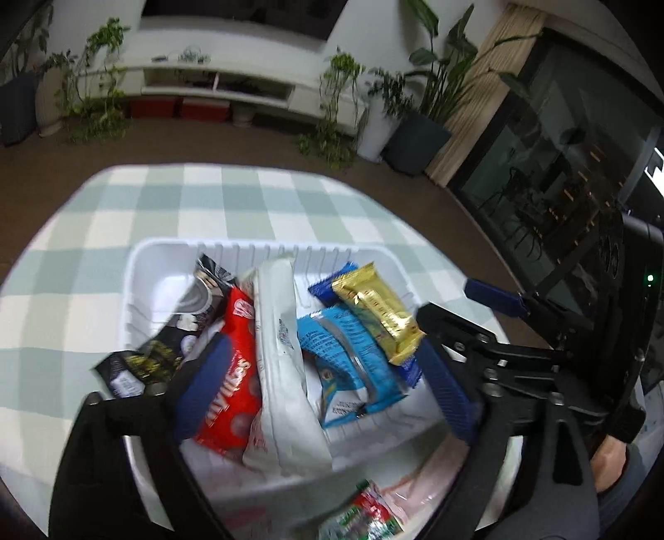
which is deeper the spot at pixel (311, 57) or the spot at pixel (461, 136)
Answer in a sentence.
Between the spot at pixel (461, 136) and the spot at pixel (311, 57), the one that lies farther from the camera is the spot at pixel (461, 136).

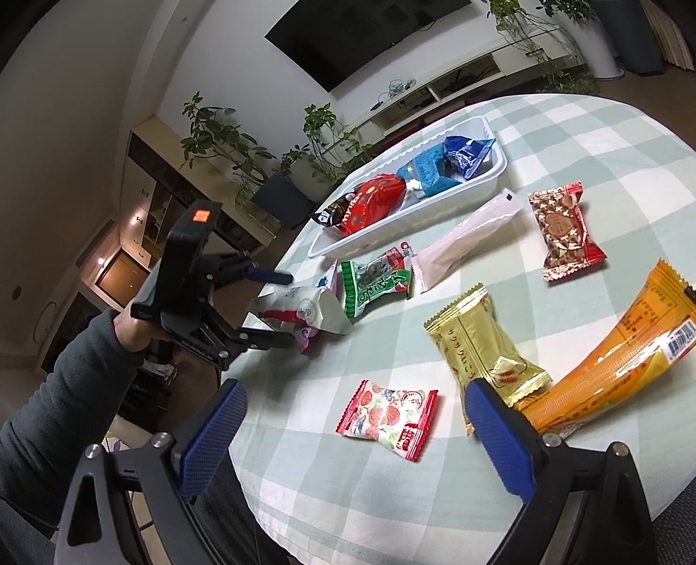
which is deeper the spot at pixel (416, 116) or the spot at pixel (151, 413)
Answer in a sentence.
Between the spot at pixel (151, 413) and the spot at pixel (416, 116), the one that lies farther from the camera is the spot at pixel (151, 413).

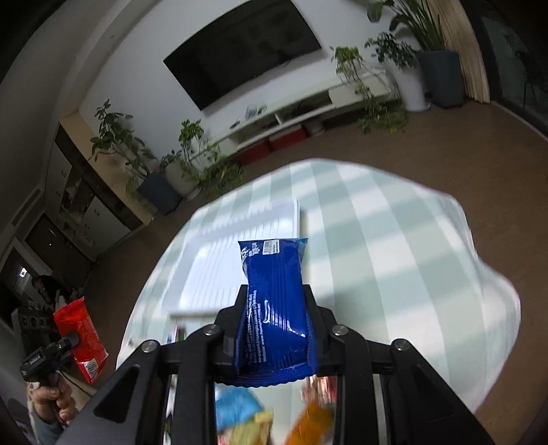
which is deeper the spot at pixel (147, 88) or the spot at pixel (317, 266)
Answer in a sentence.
Between the spot at pixel (317, 266) and the spot at pixel (147, 88), the one that lies farther from the camera is the spot at pixel (147, 88).

